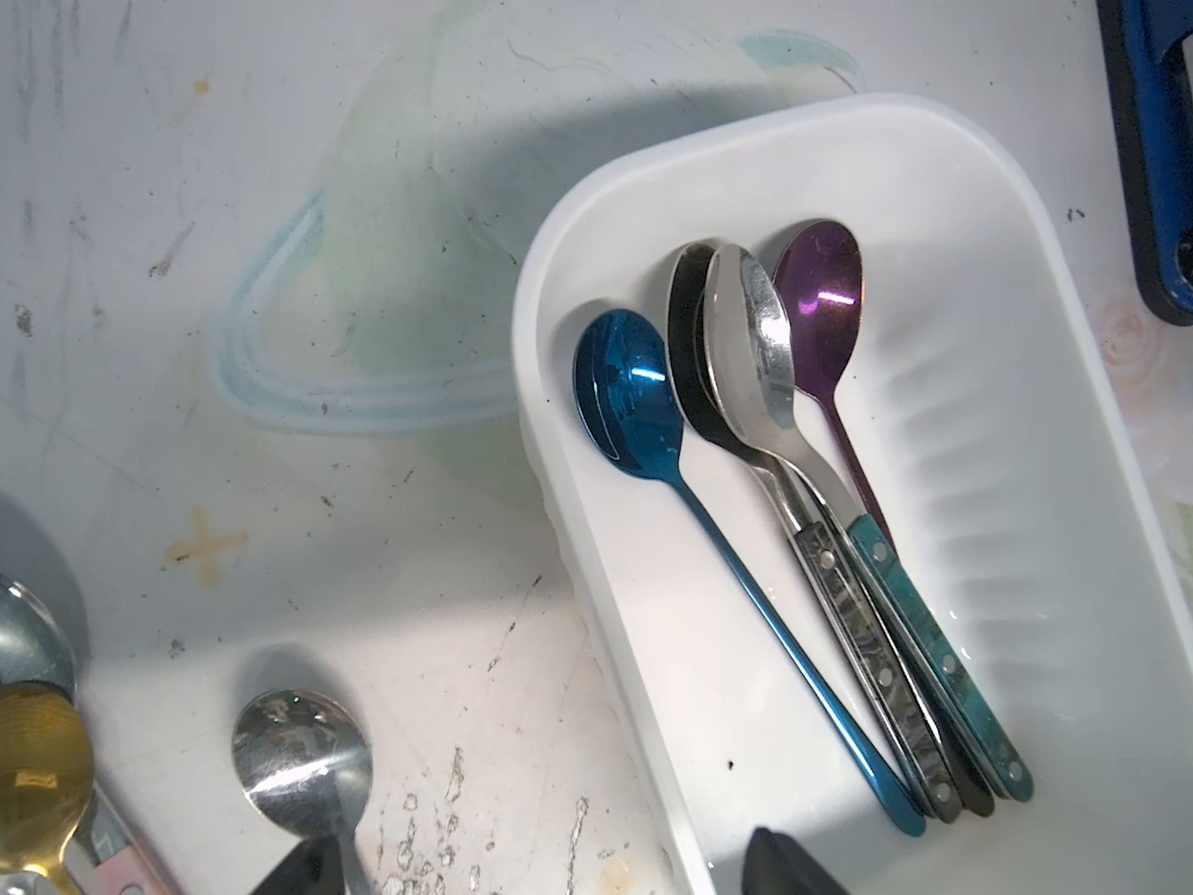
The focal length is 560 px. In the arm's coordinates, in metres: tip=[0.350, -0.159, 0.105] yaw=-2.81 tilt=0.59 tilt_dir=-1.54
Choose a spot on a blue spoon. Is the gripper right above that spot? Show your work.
Blue spoon: pixel (629, 407)
Going straight down, the gripper lands at: (494, 704)
Error right in the image ~ 0.039 m
Error up in the image ~ 0.090 m
Image right, in the arm's axes = (cos(yaw), sin(yaw)) = (cos(-2.81), sin(-2.81)) = (-0.946, -0.326)
Image up, in the arm's axes = (-sin(yaw), cos(yaw)) = (0.326, -0.946)
Move = error right * image right + error up * image up = 0.039 * (-0.946, -0.326) + 0.090 * (0.326, -0.946) = (-0.008, -0.098) m
Goal = tip + move = (0.350, -0.159) + (-0.008, -0.098) = (0.342, -0.257) m
Length of the move = sqrt((-0.008)**2 + (-0.098)**2) = 0.098 m
Lined up (within 0.02 m)? 0.098 >= 0.02, so no
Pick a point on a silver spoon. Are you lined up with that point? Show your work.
Silver spoon: pixel (299, 747)
Going straight down, the gripper lands at: (494, 704)
Error right in the image ~ -0.056 m
Error up in the image ~ -0.004 m
Image right, in the arm's axes = (cos(yaw), sin(yaw)) = (cos(-2.81), sin(-2.81)) = (-0.946, -0.326)
Image up, in the arm's axes = (-sin(yaw), cos(yaw)) = (0.326, -0.946)
Move = error right * image right + error up * image up = -0.056 * (-0.946, -0.326) + (-0.004) * (0.326, -0.946) = (0.052, 0.022) m
Goal = tip + move = (0.350, -0.159) + (0.052, 0.022) = (0.402, -0.137) m
Length of the move = sqrt(0.052**2 + 0.022**2) = 0.056 m
Lined up (within 0.02 m)? 0.056 >= 0.02, so no
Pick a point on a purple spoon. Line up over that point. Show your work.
Purple spoon: pixel (821, 262)
Going straight down, the gripper lands at: (494, 704)
Error right in the image ~ 0.107 m
Error up in the image ~ 0.140 m
Image right, in the arm's axes = (cos(yaw), sin(yaw)) = (cos(-2.81), sin(-2.81)) = (-0.946, -0.326)
Image up, in the arm's axes = (-sin(yaw), cos(yaw)) = (0.326, -0.946)
Move = error right * image right + error up * image up = 0.107 * (-0.946, -0.326) + 0.140 * (0.326, -0.946) = (-0.056, -0.167) m
Goal = tip + move = (0.350, -0.159) + (-0.056, -0.167) = (0.294, -0.326) m
Length of the move = sqrt((-0.056)**2 + (-0.167)**2) = 0.176 m
Lined up before moving (within 0.02 m)? 0.176 >= 0.02, so no
